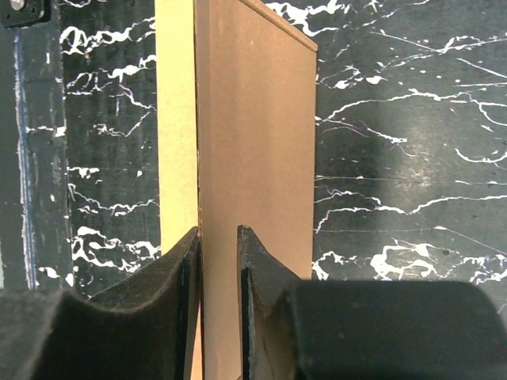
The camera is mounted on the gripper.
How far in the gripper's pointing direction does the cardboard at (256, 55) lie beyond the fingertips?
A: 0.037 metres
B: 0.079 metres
B
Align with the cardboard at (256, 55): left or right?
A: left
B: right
B
